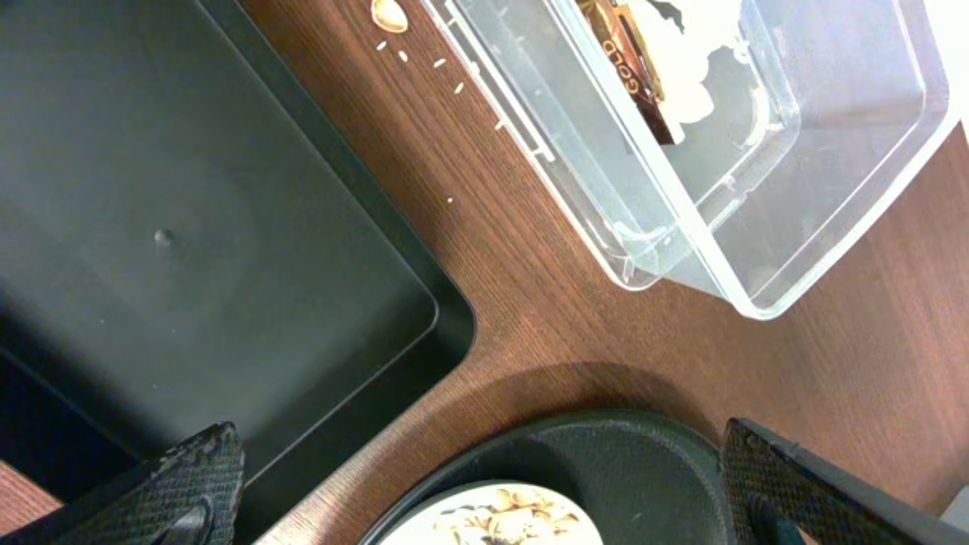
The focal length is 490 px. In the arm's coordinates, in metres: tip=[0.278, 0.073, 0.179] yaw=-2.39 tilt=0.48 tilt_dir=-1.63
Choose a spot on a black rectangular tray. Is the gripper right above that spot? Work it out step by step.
Black rectangular tray: pixel (230, 292)
Spot straight below the gripper: (363, 290)
Offset right in the picture ≈ -0.066 m
Offset up in the picture ≈ 0.003 m
Picture right, in the arm's axes = (cos(yaw), sin(yaw)) = (cos(-2.39), sin(-2.39)) = (-0.731, -0.683)
Picture up, in the arm's axes = (-sin(yaw), cos(yaw)) = (0.683, -0.731)
Move = offset right · picture right + offset up · picture up = -0.066 · (-0.731, -0.683) + 0.003 · (0.683, -0.731) = (0.050, 0.043) m
New position = tip + move = (0.278, 0.073) + (0.050, 0.043) = (0.328, 0.116) m
Distance to move = √(0.050² + 0.043²) = 0.066 m
Lined up (within 0.02 m)? 0.066 ≥ 0.02, so no
